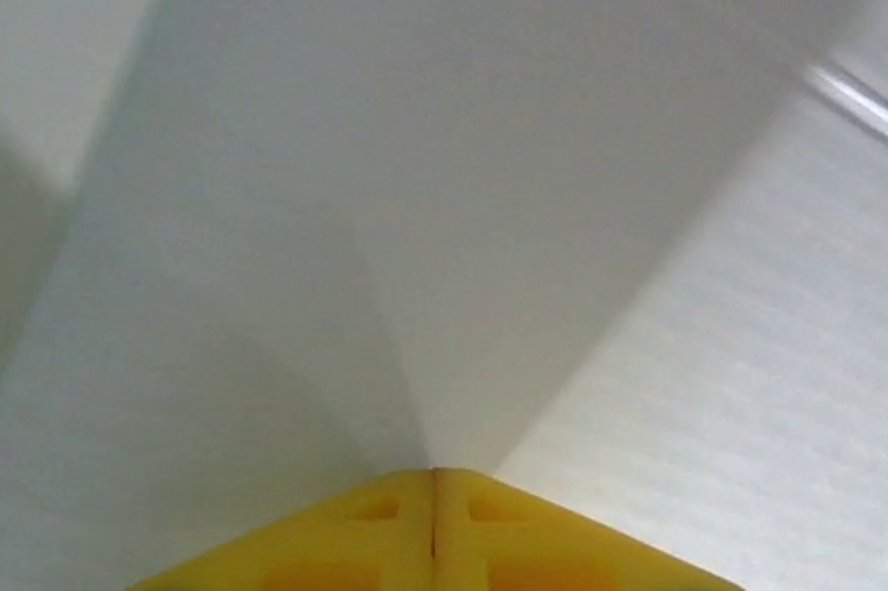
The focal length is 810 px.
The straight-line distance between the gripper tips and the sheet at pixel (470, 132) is 2 inches.
